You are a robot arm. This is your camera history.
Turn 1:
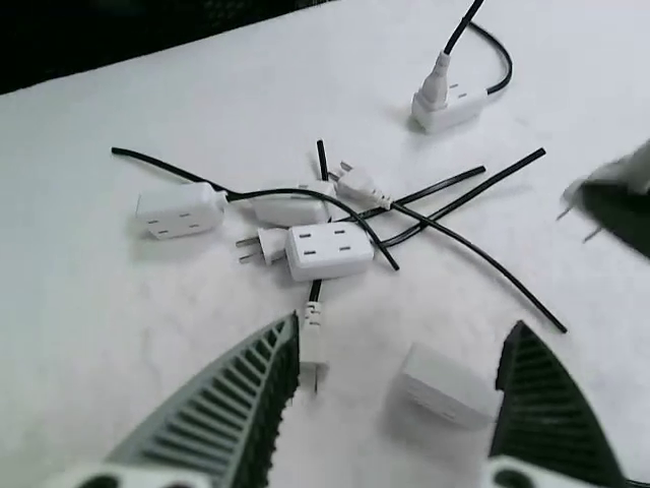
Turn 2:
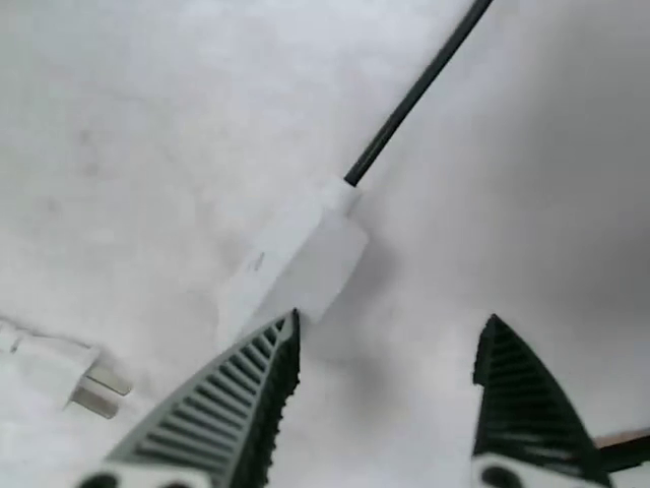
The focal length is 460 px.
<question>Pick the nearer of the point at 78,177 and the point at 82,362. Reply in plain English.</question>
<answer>I'd say the point at 78,177.</answer>
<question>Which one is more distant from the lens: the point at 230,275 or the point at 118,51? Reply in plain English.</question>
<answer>My answer is the point at 230,275.</answer>
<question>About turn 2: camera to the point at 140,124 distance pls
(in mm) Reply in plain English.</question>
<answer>Depth: 133mm.</answer>
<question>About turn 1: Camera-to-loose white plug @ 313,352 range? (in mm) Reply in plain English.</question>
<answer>252mm.</answer>
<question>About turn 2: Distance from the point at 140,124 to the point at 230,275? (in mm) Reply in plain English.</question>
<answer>Approximately 52mm.</answer>
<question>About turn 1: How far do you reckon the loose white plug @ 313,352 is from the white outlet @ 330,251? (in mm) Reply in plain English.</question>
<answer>It's about 57mm.</answer>
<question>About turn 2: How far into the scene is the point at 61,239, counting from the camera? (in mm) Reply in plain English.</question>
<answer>Close to 148mm.</answer>
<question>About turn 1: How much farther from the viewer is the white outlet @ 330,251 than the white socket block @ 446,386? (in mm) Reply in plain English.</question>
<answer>Close to 44mm.</answer>
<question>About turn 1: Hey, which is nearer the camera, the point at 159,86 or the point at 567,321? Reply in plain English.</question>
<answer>Closer: the point at 567,321</answer>
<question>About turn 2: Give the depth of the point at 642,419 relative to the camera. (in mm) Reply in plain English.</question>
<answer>Roughly 160mm.</answer>
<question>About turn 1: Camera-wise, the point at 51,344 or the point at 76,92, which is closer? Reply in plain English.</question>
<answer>Should be the point at 51,344.</answer>
